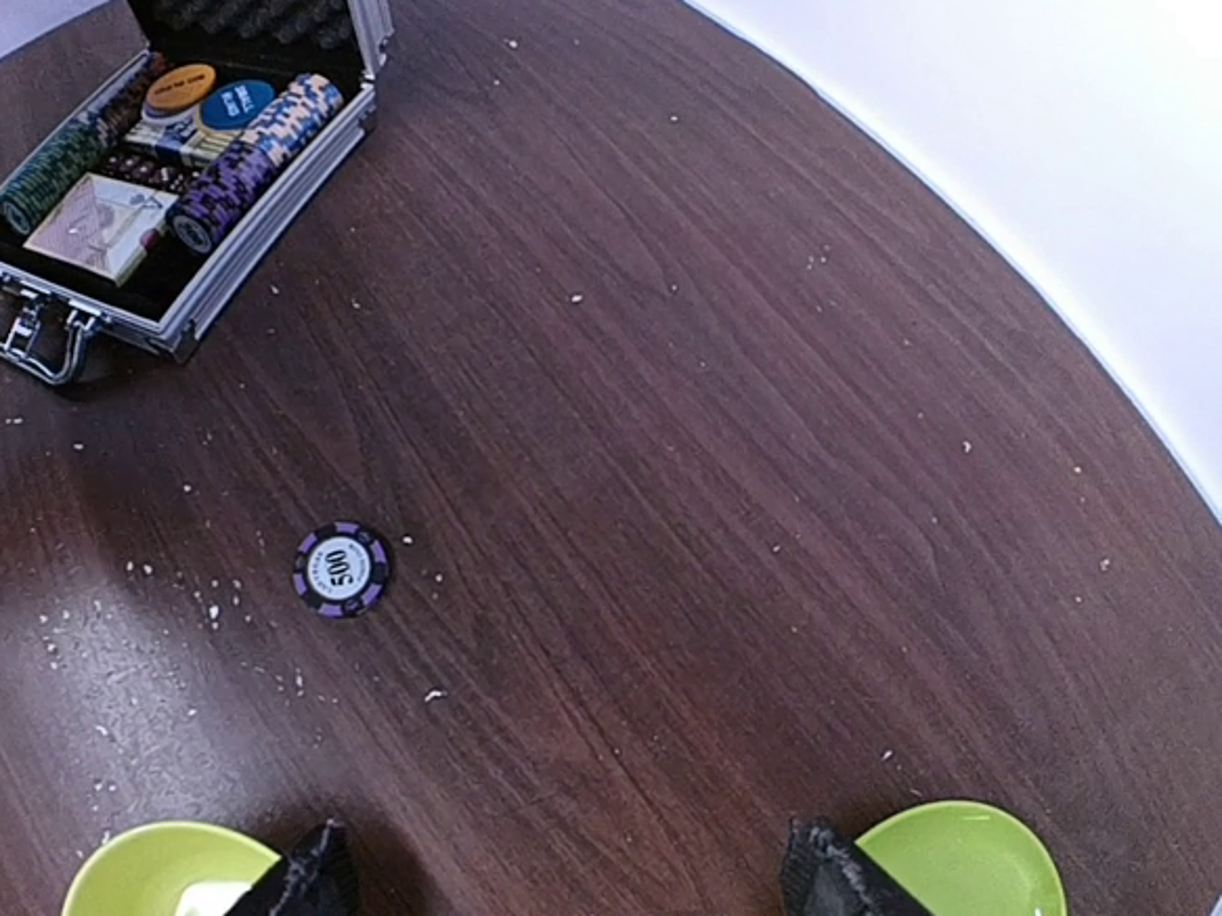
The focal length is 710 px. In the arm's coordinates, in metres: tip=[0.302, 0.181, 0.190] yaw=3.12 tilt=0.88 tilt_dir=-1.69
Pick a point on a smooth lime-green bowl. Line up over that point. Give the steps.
Smooth lime-green bowl: at (166, 879)
Spot straight below the gripper: (523, 830)
Error right in the picture ≈ -0.136 m
Error up in the picture ≈ -0.031 m
Picture right, in the arm's axes = (cos(yaw), sin(yaw)) = (cos(3.12), sin(3.12)) = (-1.000, 0.022)
Picture up, in the arm's axes = (-sin(yaw), cos(yaw)) = (-0.022, -1.000)
Move = error right × picture right + error up × picture up = -0.136 × (-1.000, 0.022) + (-0.031) × (-0.022, -1.000) = (0.137, 0.028) m
Goal = tip + move = (0.302, 0.181) + (0.137, 0.028) = (0.439, 0.209) m
Length of the move = √(0.137² + 0.028²) = 0.140 m
Lined up before the move (within 0.02 m)? 0.140 ≥ 0.02, so no
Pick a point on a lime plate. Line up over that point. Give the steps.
Lime plate: at (982, 873)
Spot straight below the gripper: (523, 830)
Error right in the picture ≈ 0.202 m
Error up in the picture ≈ -0.042 m
Picture right, in the arm's axes = (cos(yaw), sin(yaw)) = (cos(3.12), sin(3.12)) = (-1.000, 0.022)
Picture up, in the arm's axes = (-sin(yaw), cos(yaw)) = (-0.022, -1.000)
Move = error right × picture right + error up × picture up = 0.202 × (-1.000, 0.022) + (-0.042) × (-0.022, -1.000) = (-0.201, 0.046) m
Goal = tip + move = (0.302, 0.181) + (-0.201, 0.046) = (0.101, 0.227) m
Length of the move = √((-0.201)² + 0.046²) = 0.206 m
Lined up before the move (within 0.02 m)? 0.206 ≥ 0.02, so no
